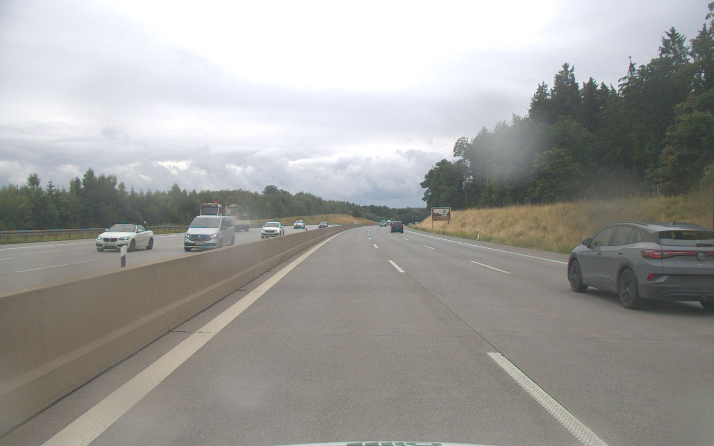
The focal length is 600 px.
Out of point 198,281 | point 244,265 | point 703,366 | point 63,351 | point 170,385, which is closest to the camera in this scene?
point 63,351

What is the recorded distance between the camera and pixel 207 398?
17.5 feet

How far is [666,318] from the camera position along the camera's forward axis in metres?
10.2

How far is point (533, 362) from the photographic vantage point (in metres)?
6.77

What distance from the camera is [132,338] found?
6.73m

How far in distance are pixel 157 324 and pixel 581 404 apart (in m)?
5.10

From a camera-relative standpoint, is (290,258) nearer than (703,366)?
No

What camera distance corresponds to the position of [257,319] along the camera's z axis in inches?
374

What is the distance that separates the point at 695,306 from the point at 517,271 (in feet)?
33.1

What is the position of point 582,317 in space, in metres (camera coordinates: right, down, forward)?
(3.69, 1.58, 10.11)

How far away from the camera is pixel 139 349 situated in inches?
272

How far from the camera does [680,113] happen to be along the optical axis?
52625mm

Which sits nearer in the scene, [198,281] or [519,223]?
[198,281]

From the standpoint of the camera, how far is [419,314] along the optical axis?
32.8 feet

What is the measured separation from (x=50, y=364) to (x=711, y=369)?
664 centimetres

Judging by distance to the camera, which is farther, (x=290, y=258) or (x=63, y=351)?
(x=290, y=258)

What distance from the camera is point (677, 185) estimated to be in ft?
159

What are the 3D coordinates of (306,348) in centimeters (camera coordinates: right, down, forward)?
(-69, 151, 741)

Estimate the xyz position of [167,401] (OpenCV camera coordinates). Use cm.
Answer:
(-165, 148, 509)

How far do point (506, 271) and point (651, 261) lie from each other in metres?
9.01

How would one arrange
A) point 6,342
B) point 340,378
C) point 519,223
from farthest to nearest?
point 519,223
point 340,378
point 6,342

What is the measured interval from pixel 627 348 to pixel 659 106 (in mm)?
80333

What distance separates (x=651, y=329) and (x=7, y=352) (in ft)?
27.6
